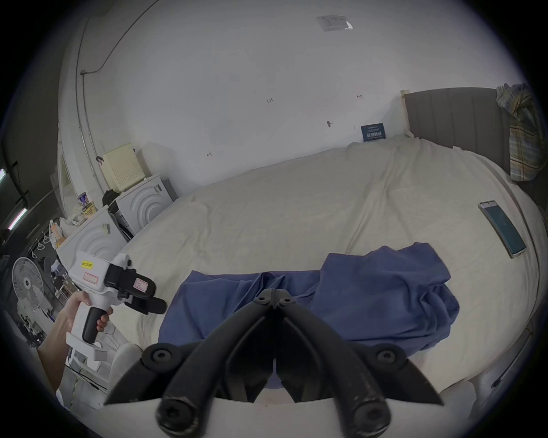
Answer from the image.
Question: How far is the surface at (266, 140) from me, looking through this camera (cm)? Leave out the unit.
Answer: 111.8

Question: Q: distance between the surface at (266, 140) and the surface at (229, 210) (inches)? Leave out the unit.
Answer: 30.2

